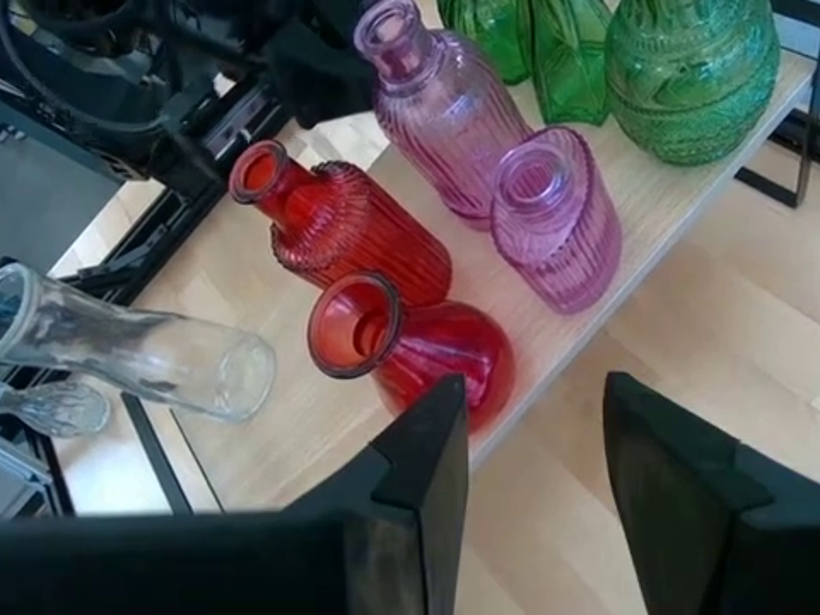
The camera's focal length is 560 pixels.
<question>How should the gripper move laterally to line up with the red vase at 345,231: to the right or to the left?</question>
<answer>left</answer>
<question>The red vase at 345,231: which way does the pink vase at 554,212 have to move to get there, right or left?</question>
<answer>left</answer>
<question>Quick one: down or up in the image to get the gripper lined up with the pink vase at 554,212?</question>
<answer>up</answer>
